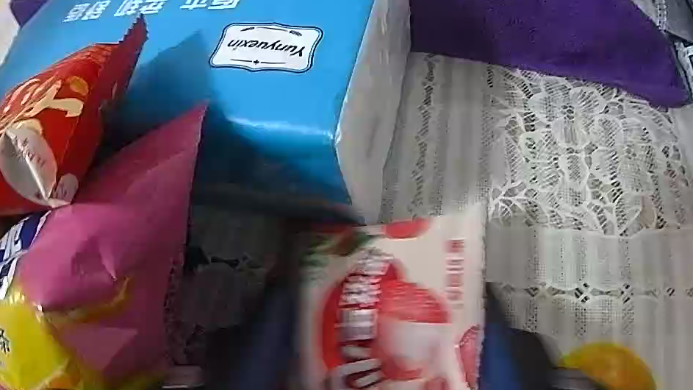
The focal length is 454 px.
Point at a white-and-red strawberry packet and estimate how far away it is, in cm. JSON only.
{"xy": [392, 324], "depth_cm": 10.2}
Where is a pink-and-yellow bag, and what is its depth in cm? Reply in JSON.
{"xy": [76, 301], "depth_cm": 7.2}
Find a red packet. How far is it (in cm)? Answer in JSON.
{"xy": [47, 125], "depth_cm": 7.3}
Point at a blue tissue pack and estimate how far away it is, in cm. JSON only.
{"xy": [238, 44], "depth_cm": 10.8}
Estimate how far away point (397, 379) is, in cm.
9.7
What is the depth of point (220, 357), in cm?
8.2
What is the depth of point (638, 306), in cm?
11.8
